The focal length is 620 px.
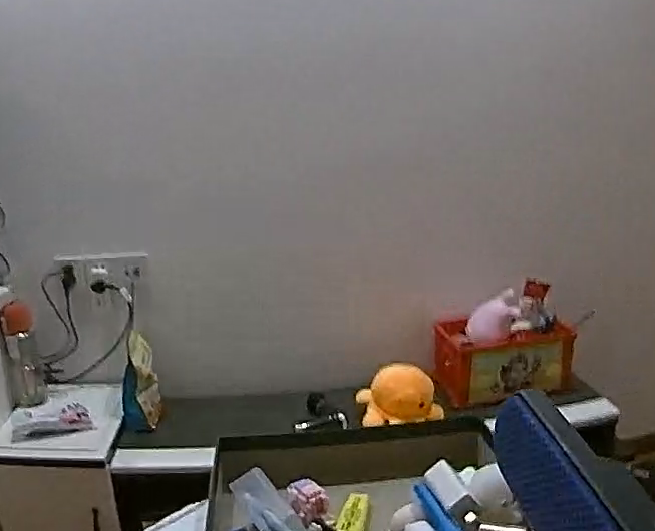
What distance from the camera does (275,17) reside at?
1427 millimetres

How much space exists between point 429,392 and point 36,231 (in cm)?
103.7

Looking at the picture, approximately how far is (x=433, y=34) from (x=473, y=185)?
0.402 metres

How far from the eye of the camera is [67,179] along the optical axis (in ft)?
4.694

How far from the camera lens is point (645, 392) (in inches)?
70.41

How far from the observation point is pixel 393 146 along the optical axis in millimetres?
1528

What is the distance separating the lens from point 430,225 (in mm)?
1580

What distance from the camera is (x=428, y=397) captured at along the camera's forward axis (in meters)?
1.363

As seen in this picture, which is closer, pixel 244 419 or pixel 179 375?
pixel 244 419

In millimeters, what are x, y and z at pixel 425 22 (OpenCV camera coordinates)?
(265, -610, 1481)

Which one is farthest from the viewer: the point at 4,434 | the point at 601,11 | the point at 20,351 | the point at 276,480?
the point at 601,11

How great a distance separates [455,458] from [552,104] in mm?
1229

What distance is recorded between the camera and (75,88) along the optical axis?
1.390 m

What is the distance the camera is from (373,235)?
156.3 cm

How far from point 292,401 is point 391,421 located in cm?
30.1

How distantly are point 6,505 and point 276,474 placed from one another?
3.035ft

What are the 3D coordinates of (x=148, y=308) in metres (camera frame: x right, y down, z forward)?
(-0.449, 0.112, 1.520)

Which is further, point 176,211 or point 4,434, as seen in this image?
point 176,211

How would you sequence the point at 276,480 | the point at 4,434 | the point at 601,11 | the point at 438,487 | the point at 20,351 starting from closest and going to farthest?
1. the point at 438,487
2. the point at 276,480
3. the point at 4,434
4. the point at 20,351
5. the point at 601,11

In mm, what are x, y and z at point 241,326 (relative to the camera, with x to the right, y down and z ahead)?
(-217, 155, 1560)

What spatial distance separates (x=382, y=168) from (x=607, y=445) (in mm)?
894

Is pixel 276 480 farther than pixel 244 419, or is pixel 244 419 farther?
pixel 244 419

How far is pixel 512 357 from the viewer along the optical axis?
56.97 inches
